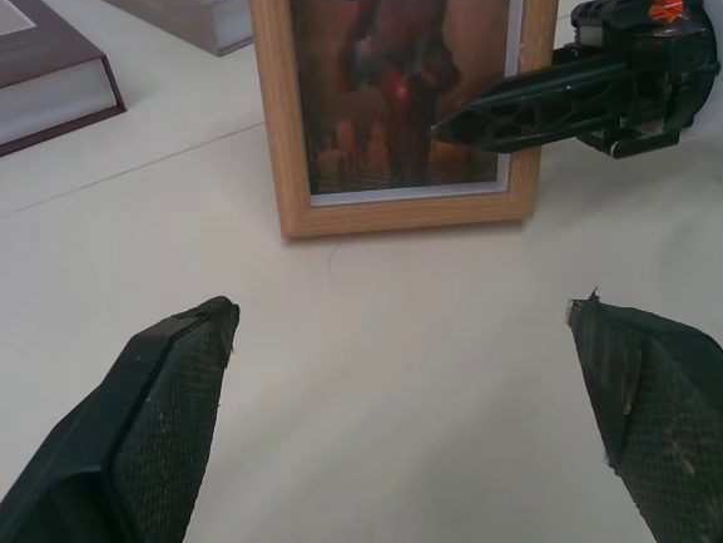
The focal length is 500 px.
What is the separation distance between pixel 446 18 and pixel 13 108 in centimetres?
25.8

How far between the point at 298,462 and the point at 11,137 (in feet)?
0.918

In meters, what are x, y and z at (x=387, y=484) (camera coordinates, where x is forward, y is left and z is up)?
(0.149, -0.008, -0.065)

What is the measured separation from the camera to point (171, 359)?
7.2cm

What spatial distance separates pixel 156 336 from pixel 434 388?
0.391 ft

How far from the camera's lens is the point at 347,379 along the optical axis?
0.180 meters

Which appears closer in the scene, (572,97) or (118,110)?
(572,97)

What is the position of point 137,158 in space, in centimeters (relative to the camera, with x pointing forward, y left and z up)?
(28.5, 13.0, 6.5)

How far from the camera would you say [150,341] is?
0.076 meters

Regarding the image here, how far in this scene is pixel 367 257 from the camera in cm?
22.7

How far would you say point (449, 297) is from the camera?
0.209m

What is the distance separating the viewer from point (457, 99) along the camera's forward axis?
211 mm

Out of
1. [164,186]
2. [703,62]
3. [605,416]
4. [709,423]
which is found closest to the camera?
[709,423]

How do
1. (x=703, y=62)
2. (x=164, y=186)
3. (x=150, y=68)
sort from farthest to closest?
(x=150, y=68) → (x=164, y=186) → (x=703, y=62)

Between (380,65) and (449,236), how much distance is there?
0.267ft

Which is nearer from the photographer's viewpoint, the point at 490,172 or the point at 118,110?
the point at 490,172

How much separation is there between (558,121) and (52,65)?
0.953 feet

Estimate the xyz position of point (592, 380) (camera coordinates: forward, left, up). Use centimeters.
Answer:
(9.2, -4.3, -2.1)

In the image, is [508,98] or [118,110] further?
[118,110]

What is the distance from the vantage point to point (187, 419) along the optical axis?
7.7 centimetres

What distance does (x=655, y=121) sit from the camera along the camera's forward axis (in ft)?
0.644

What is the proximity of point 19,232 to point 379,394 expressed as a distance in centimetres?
20.1

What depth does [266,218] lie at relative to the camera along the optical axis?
9.63 inches
